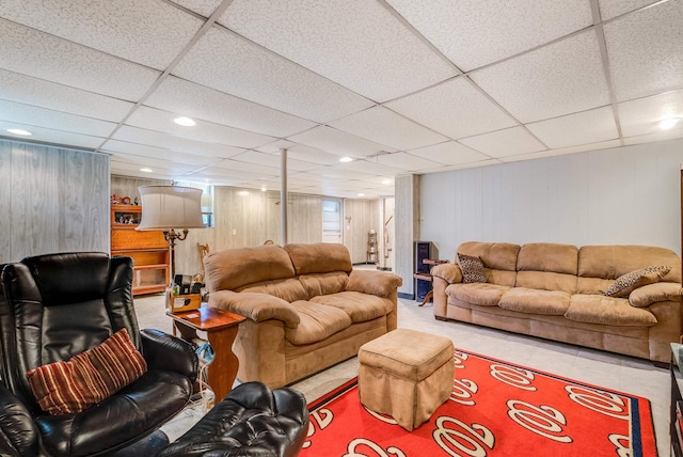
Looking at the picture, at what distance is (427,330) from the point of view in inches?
150

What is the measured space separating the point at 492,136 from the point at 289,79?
2275 millimetres

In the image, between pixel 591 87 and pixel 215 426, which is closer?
pixel 215 426

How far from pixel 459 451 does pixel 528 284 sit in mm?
2932

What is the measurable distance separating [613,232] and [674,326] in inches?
57.7

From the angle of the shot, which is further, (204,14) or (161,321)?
(161,321)

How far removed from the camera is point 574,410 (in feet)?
6.93

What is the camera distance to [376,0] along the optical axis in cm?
133

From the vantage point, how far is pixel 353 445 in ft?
5.79

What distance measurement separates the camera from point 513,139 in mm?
3410

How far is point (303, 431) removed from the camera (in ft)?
4.21

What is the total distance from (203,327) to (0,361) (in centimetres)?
90

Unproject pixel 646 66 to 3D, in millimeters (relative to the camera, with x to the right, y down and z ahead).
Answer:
(1798, -954, 1861)

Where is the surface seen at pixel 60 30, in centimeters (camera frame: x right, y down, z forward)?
(-134, -94, 150)

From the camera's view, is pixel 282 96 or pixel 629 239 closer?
pixel 282 96

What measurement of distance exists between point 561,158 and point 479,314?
7.85ft

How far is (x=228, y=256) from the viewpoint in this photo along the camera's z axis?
2.93 metres

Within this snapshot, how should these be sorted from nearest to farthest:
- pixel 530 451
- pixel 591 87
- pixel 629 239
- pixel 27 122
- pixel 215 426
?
pixel 215 426, pixel 530 451, pixel 591 87, pixel 27 122, pixel 629 239

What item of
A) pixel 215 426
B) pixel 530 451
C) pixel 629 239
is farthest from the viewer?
pixel 629 239

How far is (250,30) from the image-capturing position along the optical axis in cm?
153

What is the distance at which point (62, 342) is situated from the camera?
1733 mm

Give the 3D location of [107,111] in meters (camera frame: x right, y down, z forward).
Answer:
(-1.90, -0.95, 2.56)

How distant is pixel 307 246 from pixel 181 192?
1.61m
